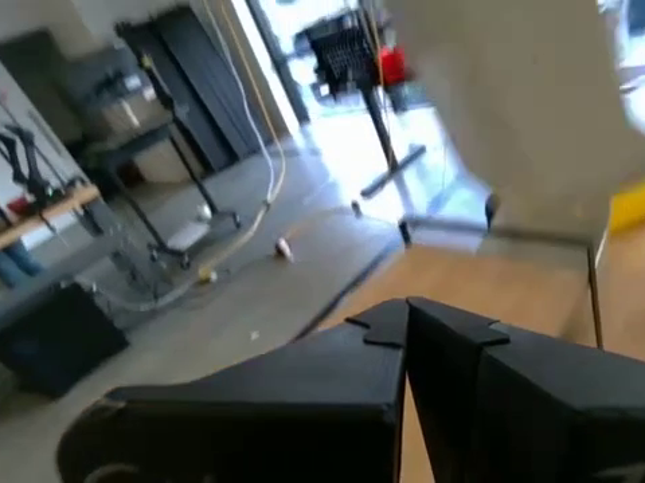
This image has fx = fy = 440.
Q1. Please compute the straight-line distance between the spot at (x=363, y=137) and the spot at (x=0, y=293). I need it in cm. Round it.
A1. Roughly 282 centimetres in a straight line.

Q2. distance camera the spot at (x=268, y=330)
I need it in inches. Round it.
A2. It's 80 inches away.

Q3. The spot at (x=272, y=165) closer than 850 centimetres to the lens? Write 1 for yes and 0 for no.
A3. 1

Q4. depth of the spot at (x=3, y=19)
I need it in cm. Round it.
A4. Roughly 414 centimetres.

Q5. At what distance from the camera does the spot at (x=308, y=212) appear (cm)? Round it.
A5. 303 centimetres from the camera.

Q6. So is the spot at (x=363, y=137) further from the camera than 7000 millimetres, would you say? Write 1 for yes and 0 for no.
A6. 0

